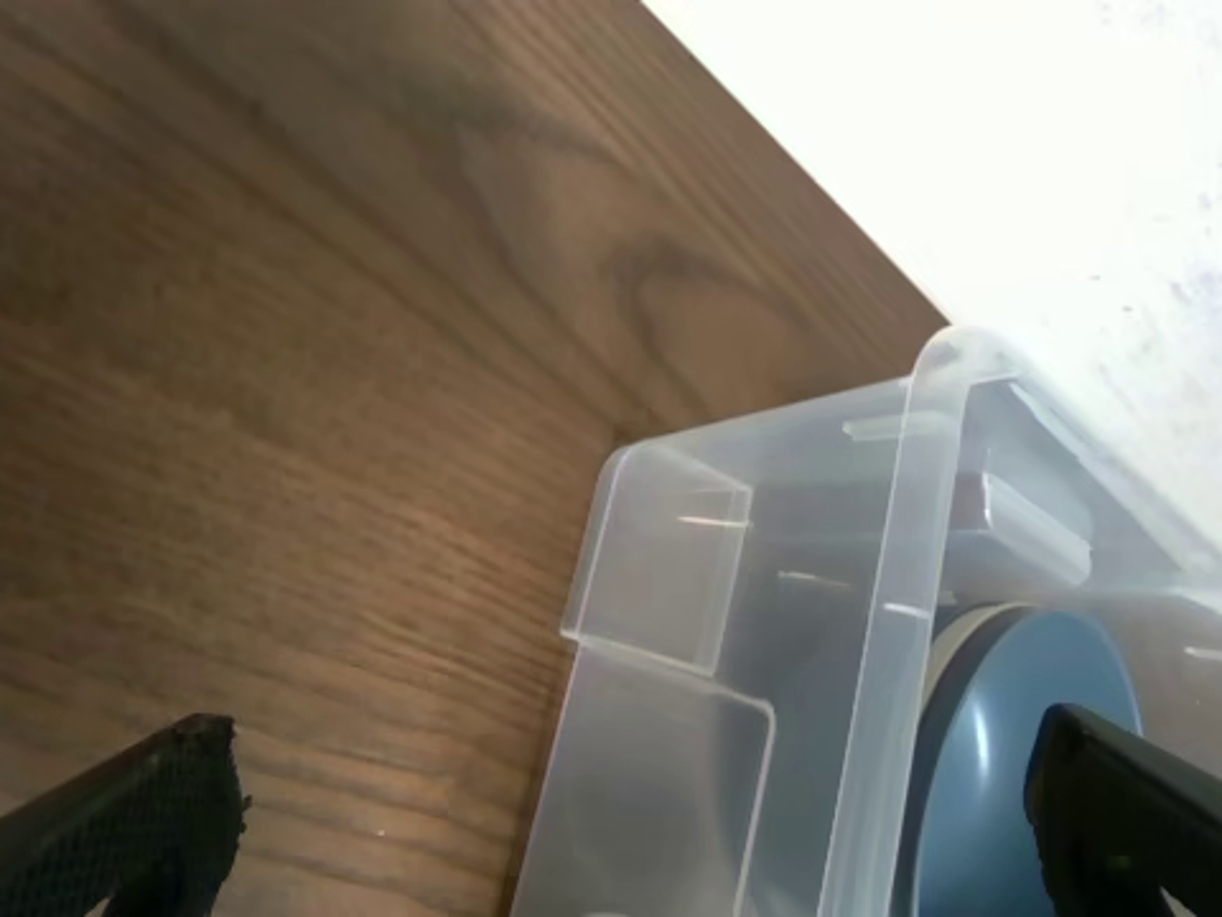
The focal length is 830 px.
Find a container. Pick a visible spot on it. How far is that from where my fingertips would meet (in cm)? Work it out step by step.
Where the fingertips would meet: pixel (610, 752), depth ≈ 9.5 cm
Container: pixel (943, 449), depth ≈ 18.5 cm
Ahead = object depth − fingertip depth = 18.5 − 9.5 = 9.0 cm
Right of the fingertips ≈ 7.4 cm
Down from the fingertips ≈ -3.6 cm
Distance = √(ahead² + right² + down²) = √(9.0² + 7.4² + (-3.6)²) = 12.2 cm
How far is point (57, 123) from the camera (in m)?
0.192
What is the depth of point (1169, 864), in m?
0.067
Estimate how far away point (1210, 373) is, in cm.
42.4
